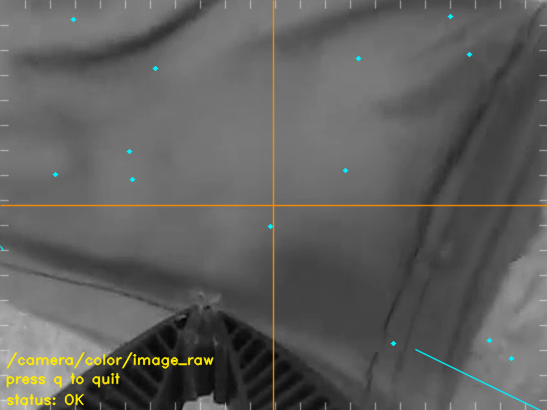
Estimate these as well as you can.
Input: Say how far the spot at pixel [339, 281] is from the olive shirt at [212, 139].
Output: ~6.3 cm
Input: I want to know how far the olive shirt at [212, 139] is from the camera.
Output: ~18.6 cm
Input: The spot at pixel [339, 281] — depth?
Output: ~19.5 cm
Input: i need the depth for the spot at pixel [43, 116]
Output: ~17.5 cm
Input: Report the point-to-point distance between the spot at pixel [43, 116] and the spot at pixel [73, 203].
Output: ~2.7 cm
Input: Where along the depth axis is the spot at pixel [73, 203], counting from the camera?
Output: ~17.7 cm
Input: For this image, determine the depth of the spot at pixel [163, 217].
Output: ~18.3 cm
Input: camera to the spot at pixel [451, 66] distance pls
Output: ~20.2 cm
